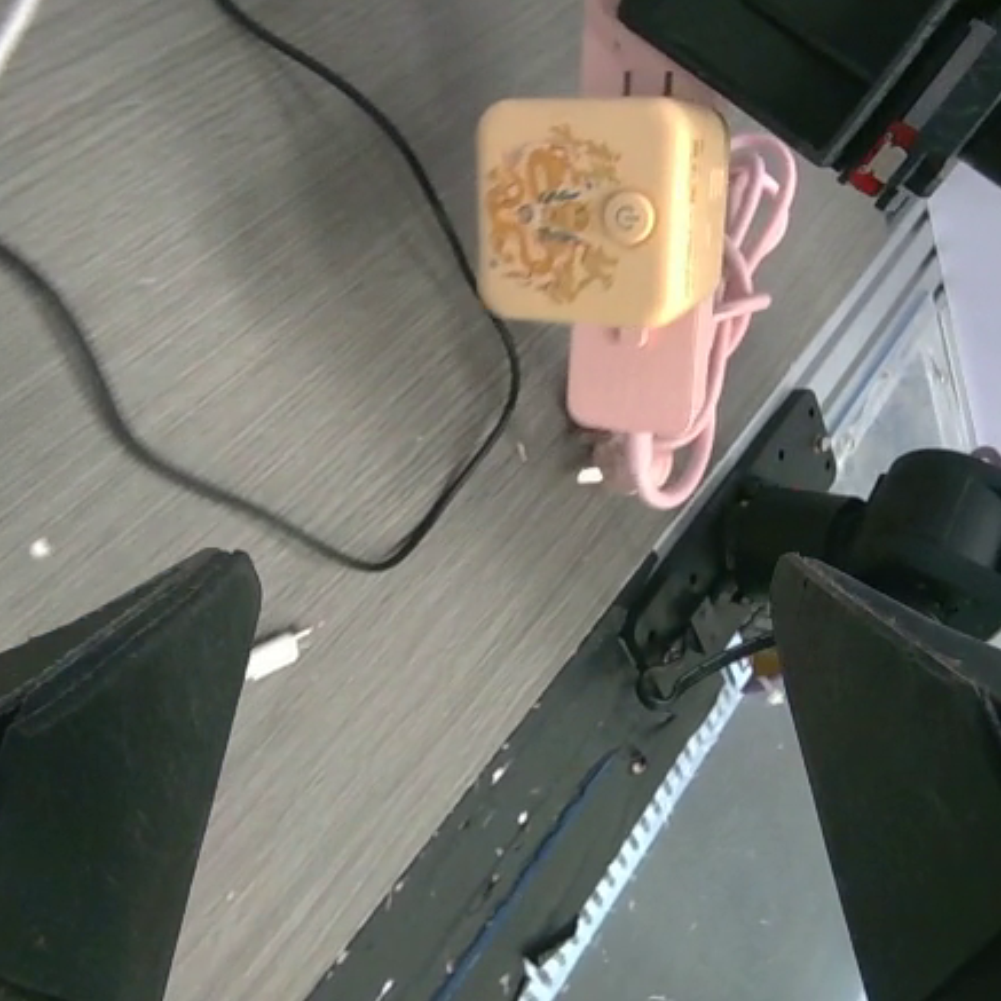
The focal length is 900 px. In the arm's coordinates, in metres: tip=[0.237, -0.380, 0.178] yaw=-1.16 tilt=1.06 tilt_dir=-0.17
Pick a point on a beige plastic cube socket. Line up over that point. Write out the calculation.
Beige plastic cube socket: at (603, 191)
Going straight down, the gripper lands at: (129, 500)
Offset right in the picture ≈ 0.071 m
Offset up in the picture ≈ 0.081 m
Picture right, in the arm's axes = (cos(yaw), sin(yaw)) = (cos(-1.16), sin(-1.16)) = (0.399, -0.917)
Picture up, in the arm's axes = (-sin(yaw), cos(yaw)) = (0.917, 0.399)
Move = offset right × picture right + offset up × picture up = 0.071 × (0.399, -0.917) + 0.081 × (0.917, 0.399) = (0.103, -0.033) m
Goal = tip + move = (0.237, -0.380) + (0.103, -0.033) = (0.340, -0.413) m
Length of the move = √(0.103² + (-0.033)²) = 0.108 m
Lined up to begin with (within 0.02 m)? 0.108 ≥ 0.02, so no
